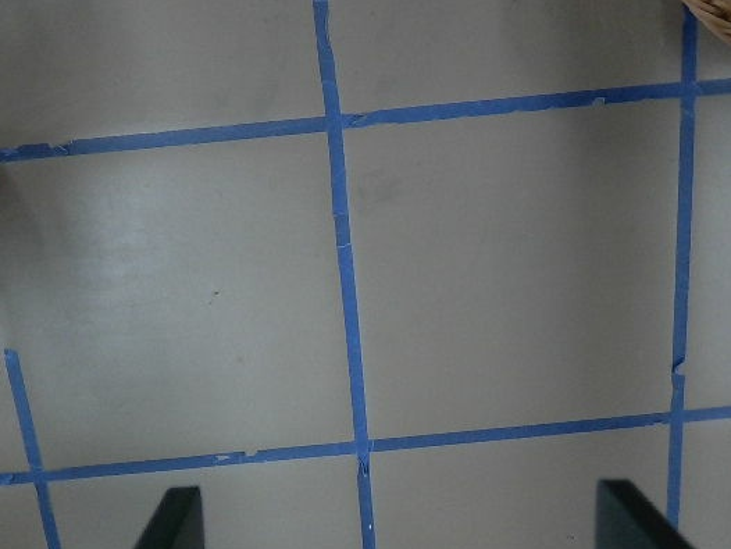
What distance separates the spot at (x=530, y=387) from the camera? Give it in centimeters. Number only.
48.0

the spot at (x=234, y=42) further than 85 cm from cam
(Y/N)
N

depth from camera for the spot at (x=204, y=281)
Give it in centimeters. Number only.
45.0

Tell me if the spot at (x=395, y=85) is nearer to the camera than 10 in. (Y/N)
N

